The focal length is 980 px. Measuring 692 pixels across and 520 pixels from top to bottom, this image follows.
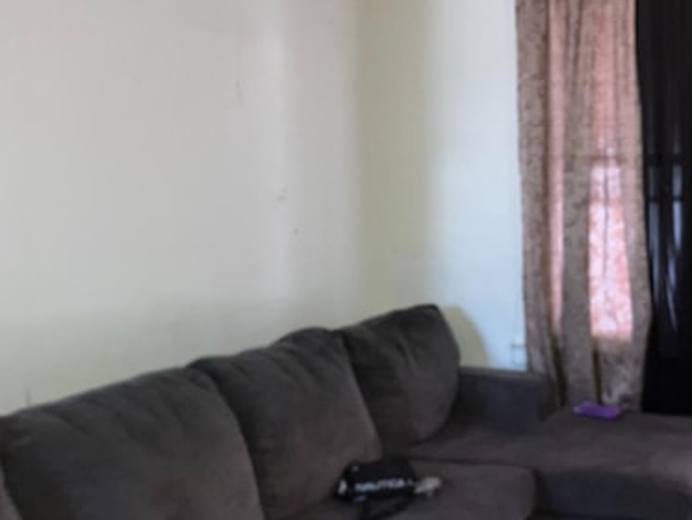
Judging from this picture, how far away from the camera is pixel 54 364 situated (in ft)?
9.25

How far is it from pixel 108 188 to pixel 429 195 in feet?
5.61

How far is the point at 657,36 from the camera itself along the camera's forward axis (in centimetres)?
366

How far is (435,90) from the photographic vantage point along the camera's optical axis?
428 centimetres

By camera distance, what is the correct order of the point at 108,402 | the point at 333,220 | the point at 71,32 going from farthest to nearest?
1. the point at 333,220
2. the point at 71,32
3. the point at 108,402

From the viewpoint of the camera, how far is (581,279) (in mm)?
3840

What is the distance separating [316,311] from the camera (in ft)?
13.4

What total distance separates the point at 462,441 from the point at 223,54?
5.27ft

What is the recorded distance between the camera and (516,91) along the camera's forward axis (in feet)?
13.3

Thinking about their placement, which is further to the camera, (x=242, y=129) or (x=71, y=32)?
(x=242, y=129)

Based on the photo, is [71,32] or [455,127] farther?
[455,127]

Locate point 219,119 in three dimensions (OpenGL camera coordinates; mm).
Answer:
(-437, 487, -3496)

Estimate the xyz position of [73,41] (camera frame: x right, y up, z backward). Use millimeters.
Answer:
(-772, 618, -2897)

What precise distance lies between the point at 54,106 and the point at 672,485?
6.95 feet

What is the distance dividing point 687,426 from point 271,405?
5.27 feet

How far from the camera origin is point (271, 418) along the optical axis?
9.08 ft

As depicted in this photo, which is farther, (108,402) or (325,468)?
(325,468)

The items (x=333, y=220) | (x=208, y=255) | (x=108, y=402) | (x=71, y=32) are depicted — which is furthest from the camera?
(x=333, y=220)

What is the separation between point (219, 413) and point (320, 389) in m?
0.47

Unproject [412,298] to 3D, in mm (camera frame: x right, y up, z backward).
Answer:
(304, -173, -4421)

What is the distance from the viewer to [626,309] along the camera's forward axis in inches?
150

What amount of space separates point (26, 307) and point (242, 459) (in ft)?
2.39

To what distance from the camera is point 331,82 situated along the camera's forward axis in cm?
419
